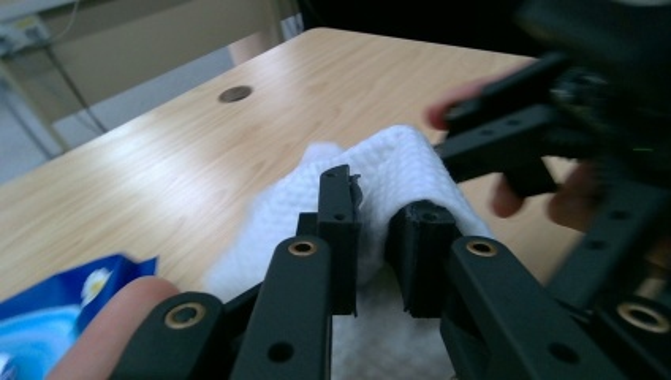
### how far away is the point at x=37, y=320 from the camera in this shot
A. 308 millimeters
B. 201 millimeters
B. 201 millimeters

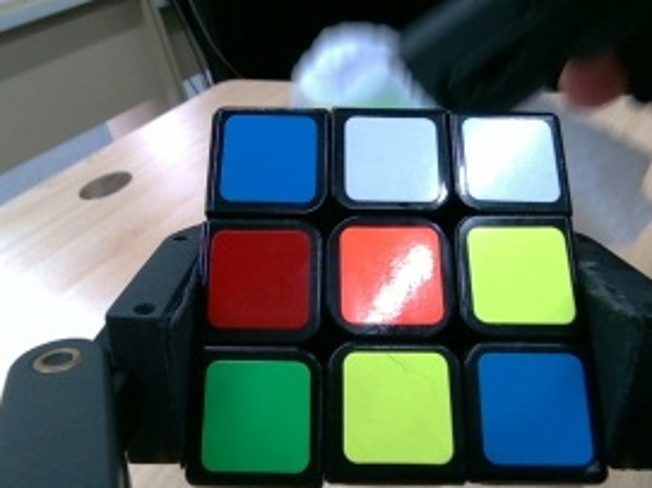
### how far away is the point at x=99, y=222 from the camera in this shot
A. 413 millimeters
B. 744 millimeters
A. 413 millimeters

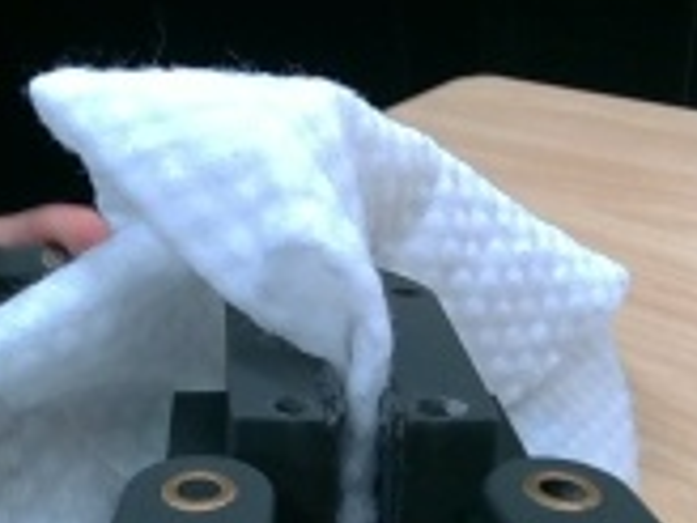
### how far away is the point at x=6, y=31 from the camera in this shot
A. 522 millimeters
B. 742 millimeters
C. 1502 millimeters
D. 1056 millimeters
D. 1056 millimeters

